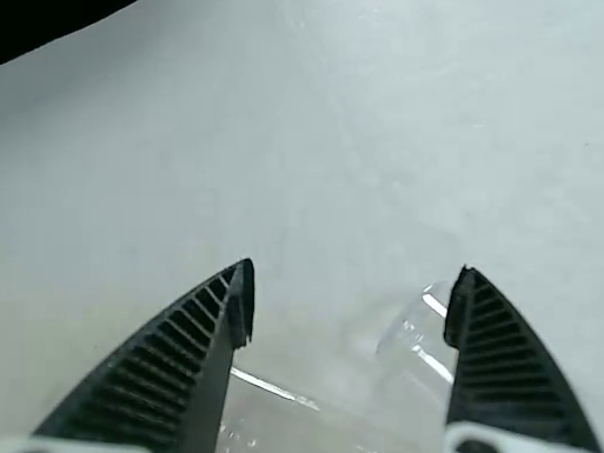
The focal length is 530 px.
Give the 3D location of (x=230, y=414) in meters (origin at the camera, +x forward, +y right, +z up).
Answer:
(0.212, -0.029, -0.075)

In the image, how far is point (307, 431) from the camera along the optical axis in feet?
0.66

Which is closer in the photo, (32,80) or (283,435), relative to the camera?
(283,435)

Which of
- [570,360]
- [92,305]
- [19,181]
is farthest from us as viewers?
[19,181]

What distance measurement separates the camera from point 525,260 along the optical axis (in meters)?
0.22

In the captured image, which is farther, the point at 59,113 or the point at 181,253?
the point at 59,113

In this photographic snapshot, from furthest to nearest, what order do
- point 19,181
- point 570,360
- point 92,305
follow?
point 19,181
point 92,305
point 570,360

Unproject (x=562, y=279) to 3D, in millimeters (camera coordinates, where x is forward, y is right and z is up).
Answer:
(211, 103, -21)

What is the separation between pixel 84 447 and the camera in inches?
3.03

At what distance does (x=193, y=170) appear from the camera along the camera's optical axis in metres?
0.29

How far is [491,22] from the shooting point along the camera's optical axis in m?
0.29

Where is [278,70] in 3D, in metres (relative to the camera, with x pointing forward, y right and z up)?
(0.313, -0.014, 0.092)

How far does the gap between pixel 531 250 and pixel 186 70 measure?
0.747ft

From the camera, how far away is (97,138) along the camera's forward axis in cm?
31.8

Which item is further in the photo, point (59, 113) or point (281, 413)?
point (59, 113)

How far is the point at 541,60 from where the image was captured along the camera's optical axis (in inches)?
10.69

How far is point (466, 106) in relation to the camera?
267 mm

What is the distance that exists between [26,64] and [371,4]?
0.24 metres

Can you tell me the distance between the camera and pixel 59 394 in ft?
0.77

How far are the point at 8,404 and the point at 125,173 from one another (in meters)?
0.13

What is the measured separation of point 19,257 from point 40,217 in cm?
2.5

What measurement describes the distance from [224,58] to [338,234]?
0.15m

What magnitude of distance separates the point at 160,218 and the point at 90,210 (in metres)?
0.04
